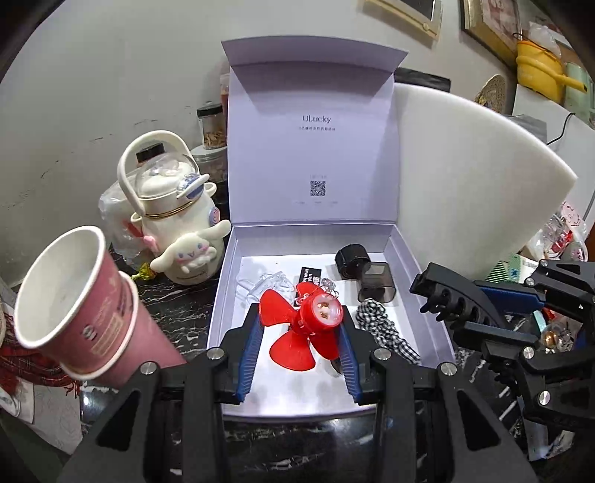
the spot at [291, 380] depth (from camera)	8.0 in
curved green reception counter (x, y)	No curved green reception counter in view
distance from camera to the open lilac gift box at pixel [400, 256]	11.0 in
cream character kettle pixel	[175, 223]
